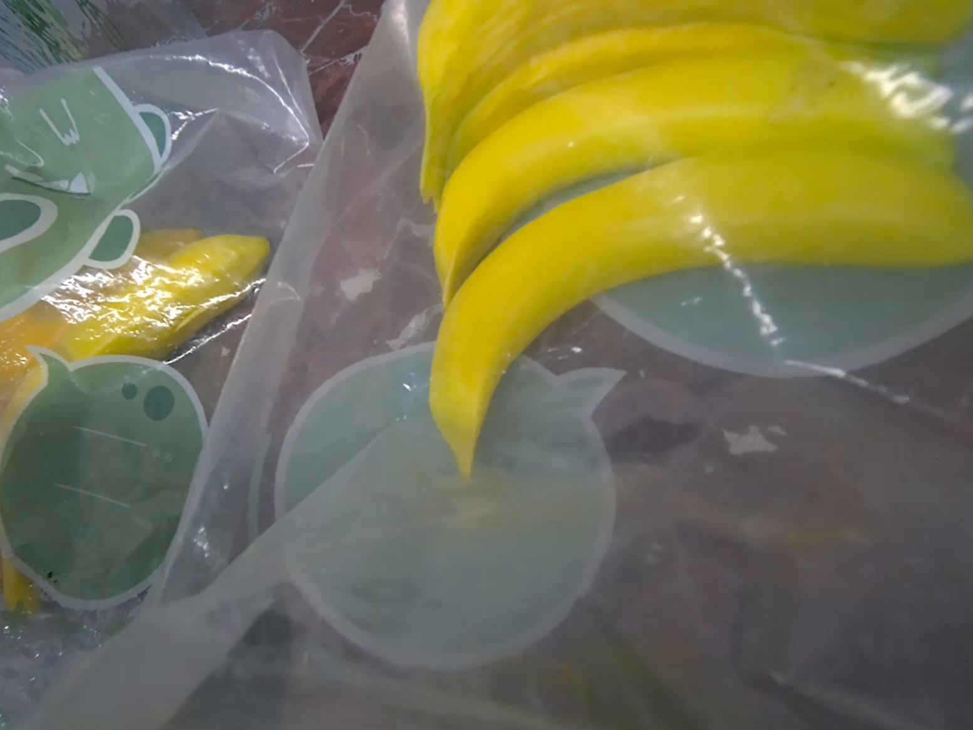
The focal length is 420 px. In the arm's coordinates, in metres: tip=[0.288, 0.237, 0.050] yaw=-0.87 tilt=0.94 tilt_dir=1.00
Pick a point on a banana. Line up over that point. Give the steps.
Banana: pixel (740, 100)
Where the gripper would land: (481, 611)
Error right in the image ≈ 0.089 m
Error up in the image ≈ 0.120 m
Image right, in the arm's axes = (cos(yaw), sin(yaw)) = (cos(-0.87), sin(-0.87)) = (0.645, -0.764)
Image up, in the arm's axes = (-sin(yaw), cos(yaw)) = (0.764, 0.645)
Move = error right · image right + error up · image up = 0.089 · (0.645, -0.764) + 0.120 · (0.764, 0.645) = (0.149, 0.009) m
Goal = tip + move = (0.288, 0.237) + (0.149, 0.009) = (0.437, 0.246) m
Length of the move = √(0.149² + 0.009²) = 0.149 m
Lined up before moving (within 0.02 m)? 0.149 ≥ 0.02, so no
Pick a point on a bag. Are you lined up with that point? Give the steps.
Bag: pixel (142, 158)
Where the gripper would land: (481, 611)
Error right in the image ≈ -0.156 m
Error up in the image ≈ 0.193 m
Image right, in the arm's axes = (cos(yaw), sin(yaw)) = (cos(-0.87), sin(-0.87)) = (0.645, -0.764)
Image up, in the arm's axes = (-sin(yaw), cos(yaw)) = (0.764, 0.645)
Move = error right · image right + error up · image up = -0.156 · (0.645, -0.764) + 0.193 · (0.764, 0.645) = (0.047, 0.244) m
Goal = tip + move = (0.288, 0.237) + (0.047, 0.244) = (0.335, 0.481) m
Length of the move = √(0.047² + 0.244²) = 0.248 m
Lined up (within 0.02 m)? 0.248 ≥ 0.02, so no
